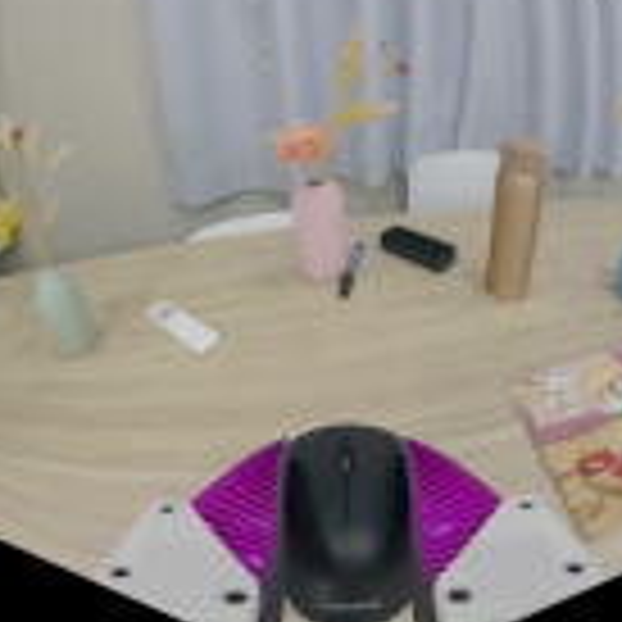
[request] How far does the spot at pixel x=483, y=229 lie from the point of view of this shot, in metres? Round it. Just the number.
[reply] 0.67
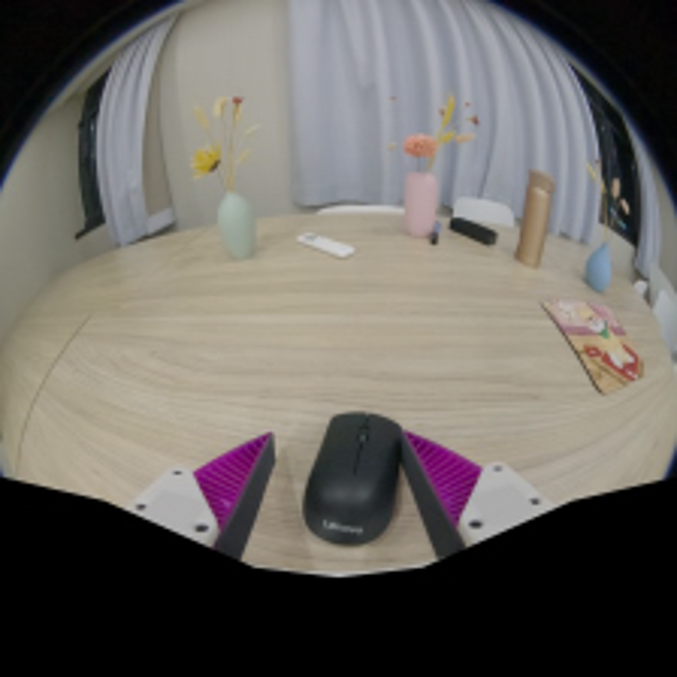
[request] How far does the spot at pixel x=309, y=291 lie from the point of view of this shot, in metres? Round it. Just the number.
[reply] 0.38
